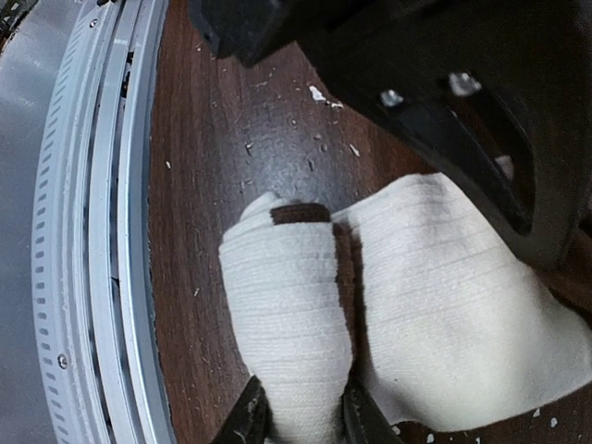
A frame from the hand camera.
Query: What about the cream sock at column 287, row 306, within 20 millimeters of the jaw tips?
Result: No
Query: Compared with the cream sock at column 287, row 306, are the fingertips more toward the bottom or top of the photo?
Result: Bottom
